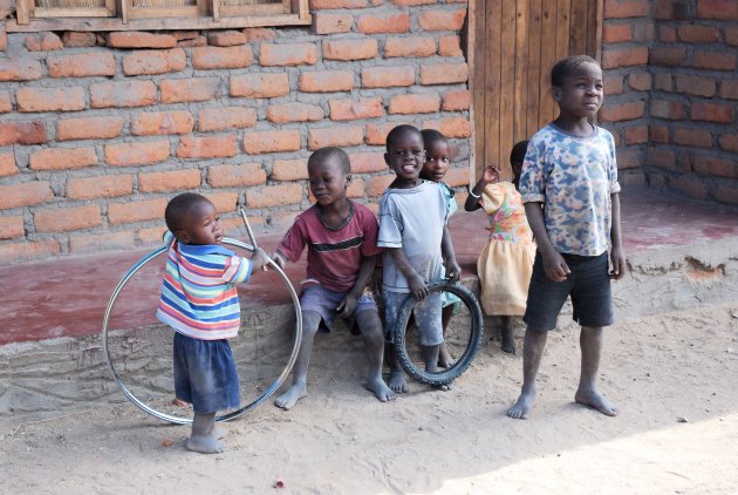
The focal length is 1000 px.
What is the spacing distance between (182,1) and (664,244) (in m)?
2.93

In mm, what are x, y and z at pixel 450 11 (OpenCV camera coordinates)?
(478, -1385, 5867)

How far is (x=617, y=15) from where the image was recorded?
6402 mm

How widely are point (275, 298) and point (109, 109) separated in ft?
4.68

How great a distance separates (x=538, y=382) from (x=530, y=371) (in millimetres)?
393

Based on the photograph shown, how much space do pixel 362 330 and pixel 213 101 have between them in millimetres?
1671

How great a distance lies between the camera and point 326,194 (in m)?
4.36

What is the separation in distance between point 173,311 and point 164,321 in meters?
0.16

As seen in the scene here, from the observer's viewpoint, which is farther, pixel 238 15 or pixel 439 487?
pixel 238 15

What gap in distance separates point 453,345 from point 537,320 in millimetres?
907

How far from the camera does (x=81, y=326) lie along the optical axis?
14.2ft

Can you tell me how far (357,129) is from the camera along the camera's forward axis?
5.77 metres

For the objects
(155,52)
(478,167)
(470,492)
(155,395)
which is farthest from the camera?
(478,167)

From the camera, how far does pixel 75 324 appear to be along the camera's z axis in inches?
172

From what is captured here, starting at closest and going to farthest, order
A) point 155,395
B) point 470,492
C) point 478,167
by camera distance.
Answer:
point 470,492 → point 155,395 → point 478,167

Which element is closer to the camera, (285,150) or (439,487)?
(439,487)

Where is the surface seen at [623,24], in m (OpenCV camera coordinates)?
(1.64, -1.44, 6.44)

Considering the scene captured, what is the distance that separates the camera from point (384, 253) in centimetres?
464

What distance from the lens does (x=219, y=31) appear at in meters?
5.39

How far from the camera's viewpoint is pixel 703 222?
19.5 ft

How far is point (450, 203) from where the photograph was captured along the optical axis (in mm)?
4684

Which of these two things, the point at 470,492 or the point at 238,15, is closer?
the point at 470,492

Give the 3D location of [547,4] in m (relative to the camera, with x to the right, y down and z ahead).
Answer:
(1.13, -1.54, 6.34)
